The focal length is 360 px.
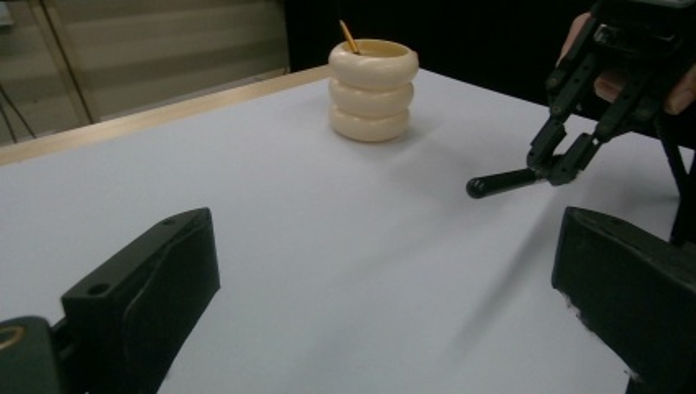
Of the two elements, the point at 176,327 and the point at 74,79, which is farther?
the point at 74,79

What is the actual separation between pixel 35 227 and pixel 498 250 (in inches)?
14.95

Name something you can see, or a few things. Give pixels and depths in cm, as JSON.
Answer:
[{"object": "holder", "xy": [373, 91], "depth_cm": 39.1}, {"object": "brush", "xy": [499, 183], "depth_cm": 20.3}]

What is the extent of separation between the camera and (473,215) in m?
0.331

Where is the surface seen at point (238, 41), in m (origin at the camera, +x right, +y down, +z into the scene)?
(-0.503, -0.715, 1.630)

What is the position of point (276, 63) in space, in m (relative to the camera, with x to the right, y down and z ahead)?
(-0.369, -0.691, 1.830)

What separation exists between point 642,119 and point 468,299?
16.5 cm

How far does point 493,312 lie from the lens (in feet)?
0.809

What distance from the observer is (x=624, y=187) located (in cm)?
38.1

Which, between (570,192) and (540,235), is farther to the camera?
(570,192)

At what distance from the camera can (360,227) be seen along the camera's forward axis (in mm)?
310

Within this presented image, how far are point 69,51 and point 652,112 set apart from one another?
1.587m

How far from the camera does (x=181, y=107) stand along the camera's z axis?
53.4cm

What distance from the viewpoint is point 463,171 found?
1.280 ft

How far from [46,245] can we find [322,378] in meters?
0.239

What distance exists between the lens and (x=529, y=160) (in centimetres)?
26.1

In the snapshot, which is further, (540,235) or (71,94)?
(71,94)

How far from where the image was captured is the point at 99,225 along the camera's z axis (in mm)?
293
